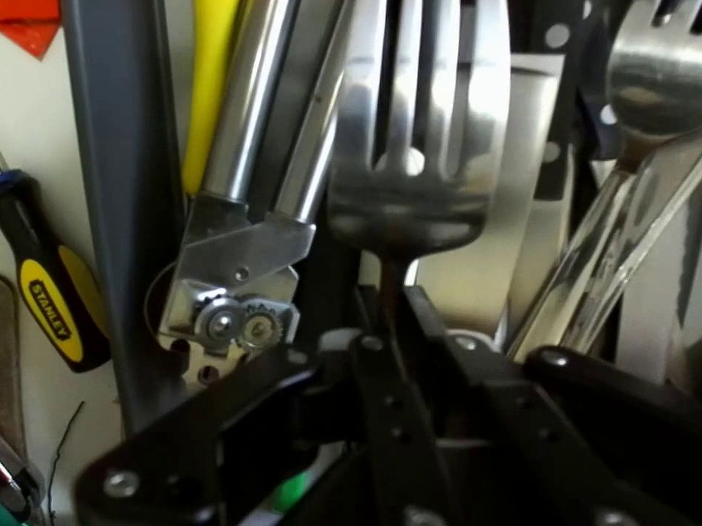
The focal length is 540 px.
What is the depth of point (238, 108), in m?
0.191
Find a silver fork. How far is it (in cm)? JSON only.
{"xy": [406, 209], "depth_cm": 15.1}
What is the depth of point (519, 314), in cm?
21.6
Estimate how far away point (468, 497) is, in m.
0.083
